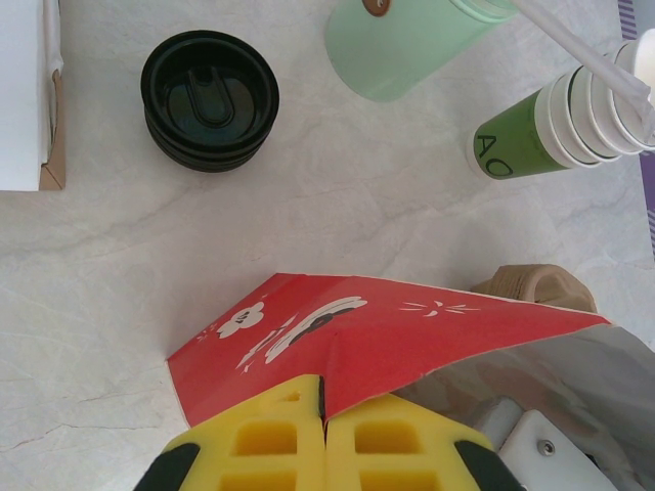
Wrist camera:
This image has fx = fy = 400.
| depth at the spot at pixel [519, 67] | 490 mm |
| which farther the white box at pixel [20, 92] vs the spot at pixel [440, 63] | the spot at pixel [440, 63] |
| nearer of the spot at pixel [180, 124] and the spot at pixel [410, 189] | the spot at pixel [180, 124] |
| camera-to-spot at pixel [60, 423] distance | 264 mm |
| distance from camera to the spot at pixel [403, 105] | 409 mm |
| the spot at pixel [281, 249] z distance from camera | 341 mm |
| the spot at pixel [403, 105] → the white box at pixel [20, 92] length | 319 mm |
